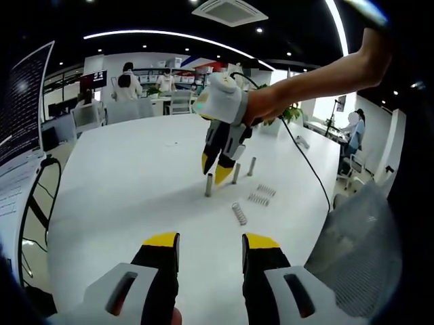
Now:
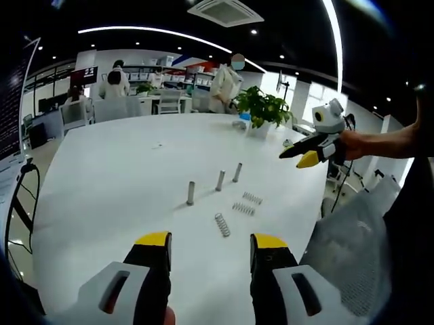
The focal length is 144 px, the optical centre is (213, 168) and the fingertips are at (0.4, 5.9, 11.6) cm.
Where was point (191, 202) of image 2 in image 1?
[209, 194]
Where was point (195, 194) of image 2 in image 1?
[213, 187]
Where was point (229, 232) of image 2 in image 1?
[246, 220]
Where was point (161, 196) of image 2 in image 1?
[179, 189]
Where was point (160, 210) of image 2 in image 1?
[178, 202]
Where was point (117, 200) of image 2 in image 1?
[135, 195]
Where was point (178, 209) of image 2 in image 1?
[197, 200]
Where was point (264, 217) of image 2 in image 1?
[277, 208]
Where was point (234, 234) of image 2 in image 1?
[250, 223]
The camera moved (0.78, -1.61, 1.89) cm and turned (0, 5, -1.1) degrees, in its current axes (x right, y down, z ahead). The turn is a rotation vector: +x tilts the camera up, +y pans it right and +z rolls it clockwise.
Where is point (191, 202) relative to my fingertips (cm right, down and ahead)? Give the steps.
Same point in image 1: (209, 194)
Lens distortion: small
Without the rotation = (209, 194) rotated by (0, -5, 1.1) degrees = (196, 194)
Shift in y = 194 − 202 = -8 px, too small to triangulate
Depth ≈ 30.7 cm
Right of the camera ≈ -4.8 cm
Down from the camera ≈ 7.6 cm
From the fingertips = (right, down, depth) − fingertips = (-4.8, 7.6, 30.7) − (0.4, 5.9, 11.6) = (-5.2, 1.7, 19.1) cm
Between the fingers? no
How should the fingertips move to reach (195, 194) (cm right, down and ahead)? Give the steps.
Same point in image 1: (213, 187)
Lens distortion: small
Without the rotation = (213, 187) rotated by (0, -5, 1.1) degrees = (200, 187)
Shift in y = 187 − 194 = -7 px, too small to triangulate
Depth ≈ 34.2 cm
Right of the camera ≈ -4.3 cm
Down from the camera ≈ 6.4 cm
From the fingertips = (right, down, depth) − fingertips = (-4.3, 6.4, 34.2) − (0.4, 5.9, 11.6) = (-4.7, 0.5, 22.6) cm
Between the fingers? no
